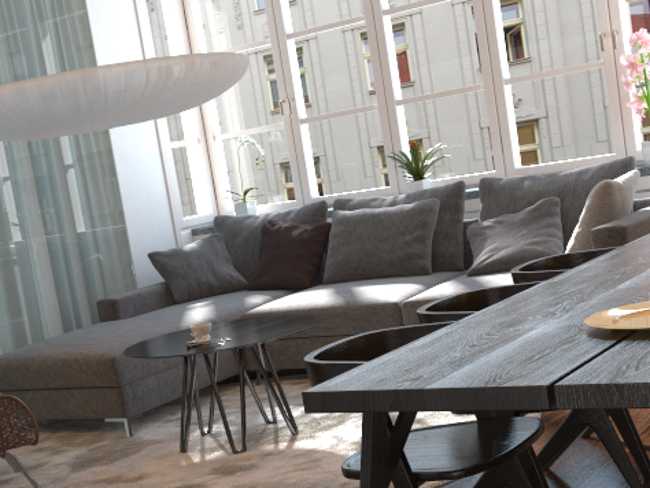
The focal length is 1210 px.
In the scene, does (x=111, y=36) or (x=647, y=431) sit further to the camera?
(x=111, y=36)

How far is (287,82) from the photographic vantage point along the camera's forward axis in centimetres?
777

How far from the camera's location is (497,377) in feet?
7.82

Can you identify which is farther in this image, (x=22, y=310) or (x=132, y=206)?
(x=132, y=206)

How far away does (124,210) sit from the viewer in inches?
292

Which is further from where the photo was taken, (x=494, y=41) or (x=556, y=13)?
(x=556, y=13)

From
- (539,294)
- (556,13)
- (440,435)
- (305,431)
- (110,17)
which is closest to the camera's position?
(440,435)

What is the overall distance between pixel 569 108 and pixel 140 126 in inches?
2222

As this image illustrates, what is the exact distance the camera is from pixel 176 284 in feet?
23.1

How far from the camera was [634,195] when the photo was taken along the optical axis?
5791 millimetres

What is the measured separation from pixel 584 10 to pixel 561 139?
6.23 meters

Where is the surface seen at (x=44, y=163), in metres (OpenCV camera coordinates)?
(-1.60, -0.46, 6.87)

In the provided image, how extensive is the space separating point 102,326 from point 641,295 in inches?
153

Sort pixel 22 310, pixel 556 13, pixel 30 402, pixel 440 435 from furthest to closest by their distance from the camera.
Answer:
pixel 556 13 > pixel 22 310 > pixel 30 402 > pixel 440 435

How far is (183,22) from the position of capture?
8083 millimetres

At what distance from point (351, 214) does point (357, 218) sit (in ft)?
0.20

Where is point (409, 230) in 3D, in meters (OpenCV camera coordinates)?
(0.44, -0.06, 6.55)

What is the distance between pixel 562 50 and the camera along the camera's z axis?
62164 millimetres

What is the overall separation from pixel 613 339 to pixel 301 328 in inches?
97.3

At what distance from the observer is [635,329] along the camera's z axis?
2650mm

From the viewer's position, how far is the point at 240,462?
187 inches

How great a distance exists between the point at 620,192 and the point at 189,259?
2643 mm

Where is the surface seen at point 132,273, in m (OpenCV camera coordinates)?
(-1.19, 0.18, 7.42)
